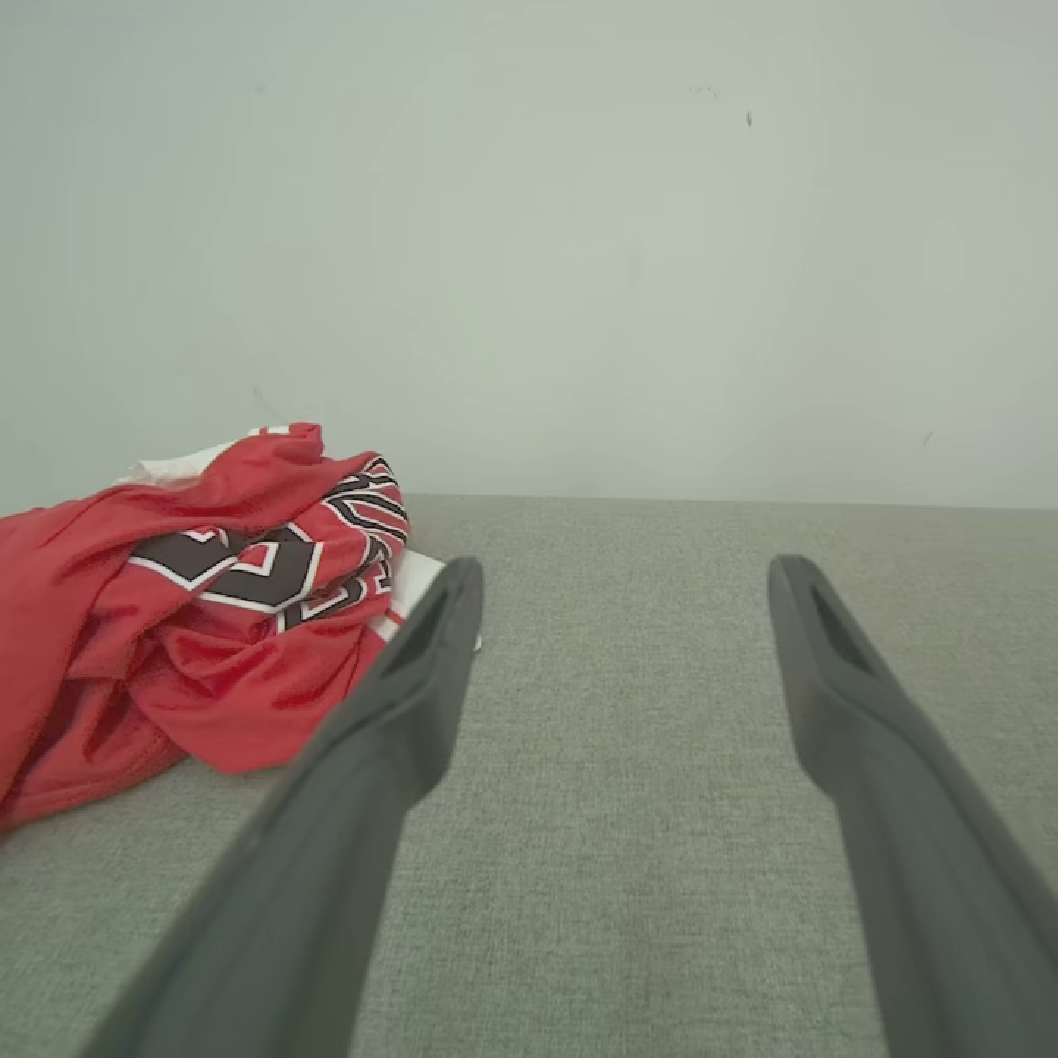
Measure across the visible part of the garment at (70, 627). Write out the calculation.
Real span: about 11.2 cm
Opposite edges: (20, 514), (140, 782)
Span in pixels = sqrt((140 - 20)^2 + (782 - 514)^2) = 294 px
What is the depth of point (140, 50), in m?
0.51
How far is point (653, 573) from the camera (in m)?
0.38
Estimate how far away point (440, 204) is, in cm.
55.2
